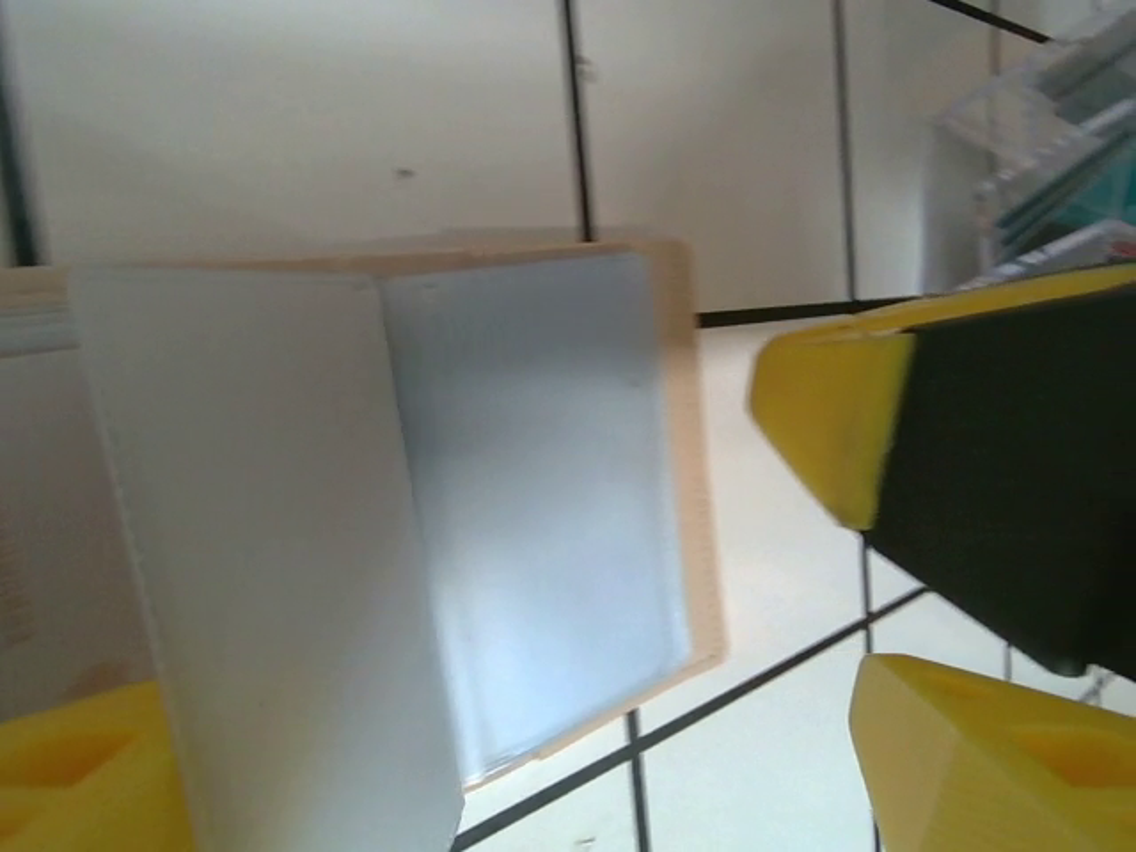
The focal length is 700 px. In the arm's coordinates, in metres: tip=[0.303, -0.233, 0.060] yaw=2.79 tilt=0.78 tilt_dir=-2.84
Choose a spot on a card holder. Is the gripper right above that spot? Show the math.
Card holder: at (533, 515)
Spot straight below the gripper: (432, 615)
Gap right in the image ≈ 0.022 m
Gap up in the image ≈ 0.016 m
Image right, in the arm's axes = (cos(yaw), sin(yaw)) = (cos(2.79), sin(2.79)) = (-0.939, 0.344)
Image up, in the arm's axes = (-sin(yaw), cos(yaw)) = (-0.344, -0.939)
Move = gap right × image right + gap up × image up = 0.022 × (-0.939, 0.344) + 0.016 × (-0.344, -0.939) = (-0.026, -0.007) m
Target = tip + move = (0.303, -0.233) + (-0.026, -0.007) = (0.277, -0.240) m
Distance to move = √((-0.026)² + (-0.007)²) = 0.027 m
Lined up (within 0.02 m)? 0.027 ≥ 0.02, so no
